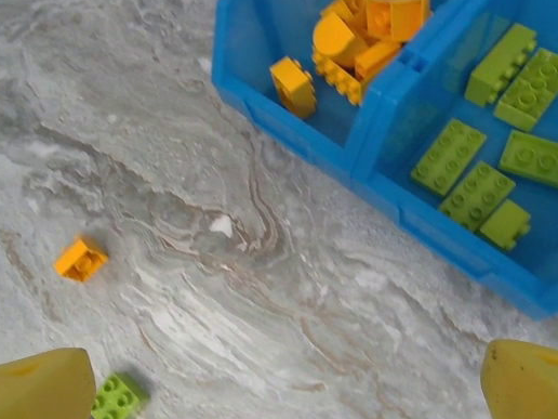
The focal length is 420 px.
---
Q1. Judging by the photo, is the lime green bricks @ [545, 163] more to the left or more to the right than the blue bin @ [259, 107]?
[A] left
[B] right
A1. [B]

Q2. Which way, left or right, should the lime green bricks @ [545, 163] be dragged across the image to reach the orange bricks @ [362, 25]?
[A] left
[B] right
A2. [A]

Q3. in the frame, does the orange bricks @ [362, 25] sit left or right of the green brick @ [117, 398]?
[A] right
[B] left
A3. [A]

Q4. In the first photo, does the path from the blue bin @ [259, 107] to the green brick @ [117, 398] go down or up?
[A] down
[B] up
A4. [A]

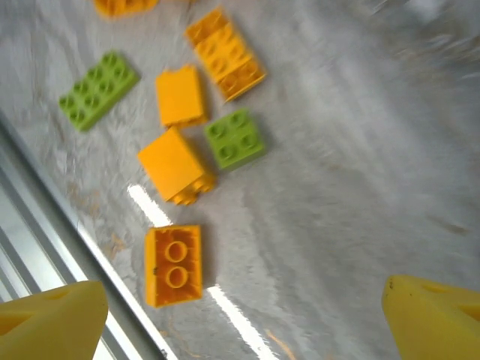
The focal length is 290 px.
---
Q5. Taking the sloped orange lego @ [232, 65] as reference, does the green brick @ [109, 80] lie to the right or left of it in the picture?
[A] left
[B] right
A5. [A]

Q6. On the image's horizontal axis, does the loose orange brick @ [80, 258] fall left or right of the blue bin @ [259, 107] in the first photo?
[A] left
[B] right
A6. [A]

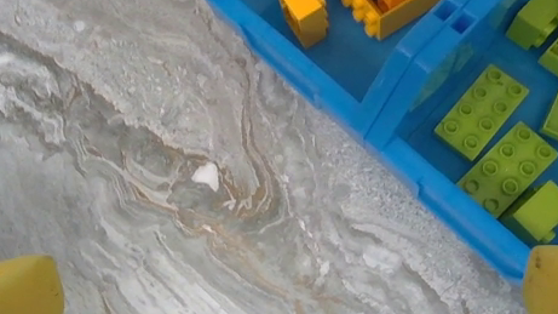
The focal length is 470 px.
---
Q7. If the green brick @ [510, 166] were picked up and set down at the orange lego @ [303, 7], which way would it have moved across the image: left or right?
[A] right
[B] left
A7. [B]

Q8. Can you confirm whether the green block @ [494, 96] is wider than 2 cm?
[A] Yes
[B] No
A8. [A]

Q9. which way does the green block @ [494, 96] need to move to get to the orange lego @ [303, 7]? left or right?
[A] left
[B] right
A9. [A]

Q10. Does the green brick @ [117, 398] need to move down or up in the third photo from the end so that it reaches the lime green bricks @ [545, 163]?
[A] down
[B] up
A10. [B]

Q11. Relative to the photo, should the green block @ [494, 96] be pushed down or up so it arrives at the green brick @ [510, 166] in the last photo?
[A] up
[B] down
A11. [B]

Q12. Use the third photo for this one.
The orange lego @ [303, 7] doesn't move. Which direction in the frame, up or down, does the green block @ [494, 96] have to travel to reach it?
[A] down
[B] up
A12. [B]

